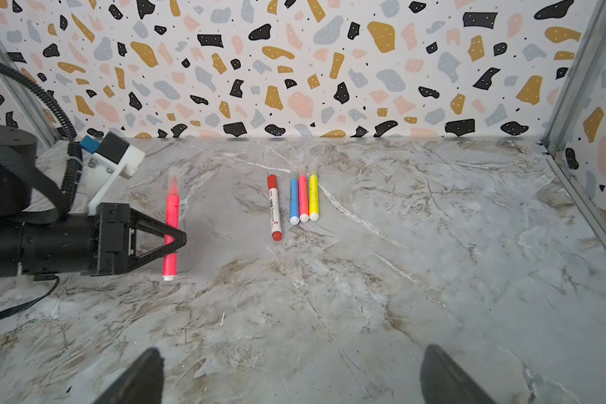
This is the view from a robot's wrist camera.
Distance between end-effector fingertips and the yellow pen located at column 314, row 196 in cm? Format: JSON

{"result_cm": 44.2}

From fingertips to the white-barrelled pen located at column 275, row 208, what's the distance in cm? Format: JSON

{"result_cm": 43.4}

